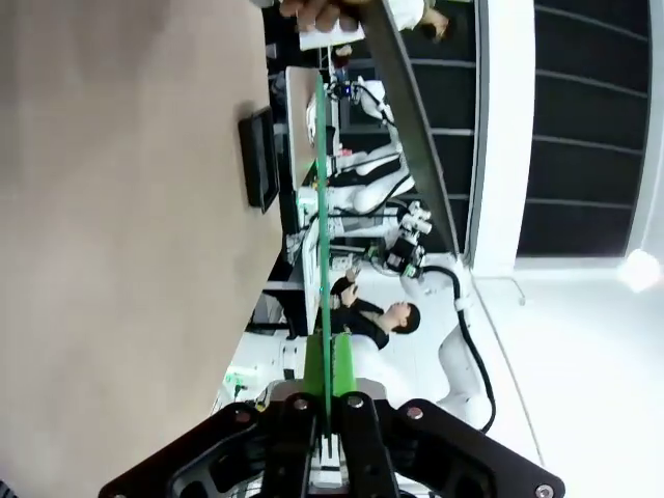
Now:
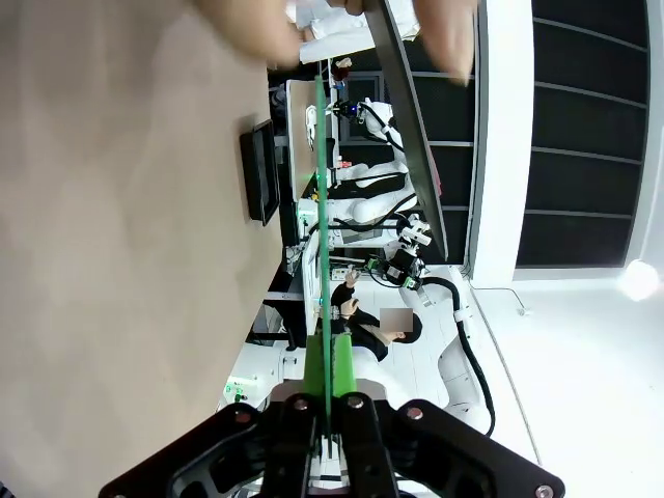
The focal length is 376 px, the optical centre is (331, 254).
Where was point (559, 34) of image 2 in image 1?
[561, 23]
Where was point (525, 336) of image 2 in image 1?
[526, 325]
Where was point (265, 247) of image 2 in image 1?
[264, 235]
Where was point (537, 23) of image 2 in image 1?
[539, 11]
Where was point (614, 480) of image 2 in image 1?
[614, 471]
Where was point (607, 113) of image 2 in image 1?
[609, 103]
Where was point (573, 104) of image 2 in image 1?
[574, 93]
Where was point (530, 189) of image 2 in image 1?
[531, 178]
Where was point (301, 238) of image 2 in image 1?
[301, 227]
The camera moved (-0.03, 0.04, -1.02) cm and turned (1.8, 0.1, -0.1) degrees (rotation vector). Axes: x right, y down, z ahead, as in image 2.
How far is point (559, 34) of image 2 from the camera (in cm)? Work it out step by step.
Same point in image 1: (561, 23)
Lens distortion: too large to triangulate
Depth by eye ≈ 351.3 cm
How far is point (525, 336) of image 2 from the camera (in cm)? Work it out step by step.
Same point in image 1: (526, 325)
Lens distortion: too large to triangulate
Depth by eye ≈ 388.2 cm
